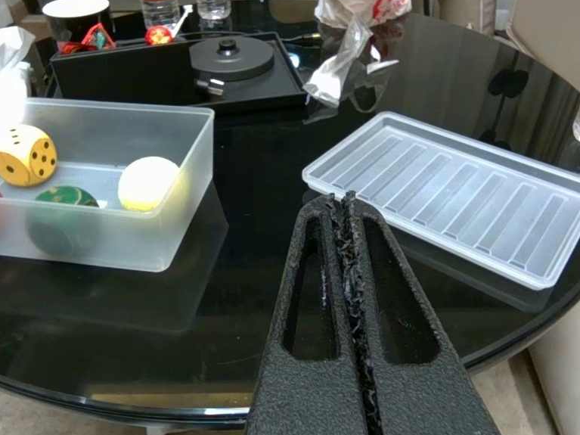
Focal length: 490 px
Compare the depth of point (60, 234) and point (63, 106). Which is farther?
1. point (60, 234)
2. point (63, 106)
2
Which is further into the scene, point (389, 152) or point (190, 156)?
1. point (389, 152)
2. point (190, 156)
1
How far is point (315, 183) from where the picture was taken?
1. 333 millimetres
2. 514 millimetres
2
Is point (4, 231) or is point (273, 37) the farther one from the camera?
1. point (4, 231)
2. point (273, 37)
2
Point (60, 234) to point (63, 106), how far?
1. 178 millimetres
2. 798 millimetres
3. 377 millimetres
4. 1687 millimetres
1
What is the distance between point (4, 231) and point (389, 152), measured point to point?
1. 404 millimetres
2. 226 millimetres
1
